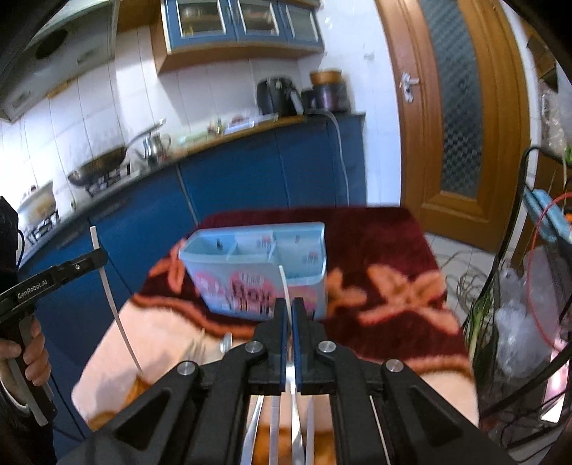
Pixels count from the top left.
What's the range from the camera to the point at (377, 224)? The camera is separated from the point at (377, 224) by 0.433 metres.
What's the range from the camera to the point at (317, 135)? The camera is separated from the point at (317, 135) by 1.072 metres.
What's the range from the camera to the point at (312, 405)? The camera is separated from the point at (312, 405) by 0.183 metres.
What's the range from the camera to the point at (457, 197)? The camera is separated from the point at (457, 197) by 1.009 metres.
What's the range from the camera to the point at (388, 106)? The camera is separated from the point at (388, 106) by 1.082 metres.
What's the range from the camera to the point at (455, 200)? The camera is separated from the point at (455, 200) by 1.025 metres.
